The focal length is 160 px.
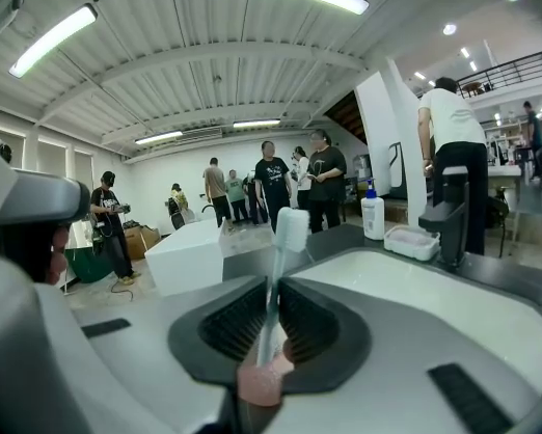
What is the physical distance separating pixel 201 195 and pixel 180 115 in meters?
2.026

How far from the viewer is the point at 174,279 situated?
1.260 meters

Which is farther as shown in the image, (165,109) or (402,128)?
(165,109)

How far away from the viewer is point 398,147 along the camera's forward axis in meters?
2.051

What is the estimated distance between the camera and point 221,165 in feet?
12.584

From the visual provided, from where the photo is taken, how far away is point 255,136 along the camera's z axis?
3.724 meters

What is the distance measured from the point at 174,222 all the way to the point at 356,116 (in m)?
4.773

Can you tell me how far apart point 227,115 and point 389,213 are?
348.3cm

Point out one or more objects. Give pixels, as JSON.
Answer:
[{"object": "pink cup", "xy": [264, 385]}, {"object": "toothbrush", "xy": [279, 261]}]

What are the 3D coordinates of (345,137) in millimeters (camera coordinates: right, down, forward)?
(2098, -2202, 3818)

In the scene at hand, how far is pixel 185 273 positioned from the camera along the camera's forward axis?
126.8 cm

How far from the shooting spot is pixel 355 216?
9.239ft

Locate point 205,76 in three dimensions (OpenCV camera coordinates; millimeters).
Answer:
(-988, -2035, 1679)

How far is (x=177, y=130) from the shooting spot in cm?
278.6

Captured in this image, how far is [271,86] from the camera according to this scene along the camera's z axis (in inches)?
89.47

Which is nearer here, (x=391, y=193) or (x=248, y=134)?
(x=391, y=193)

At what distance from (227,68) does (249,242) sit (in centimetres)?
279.9

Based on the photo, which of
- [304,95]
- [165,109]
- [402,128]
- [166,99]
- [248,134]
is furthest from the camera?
[248,134]
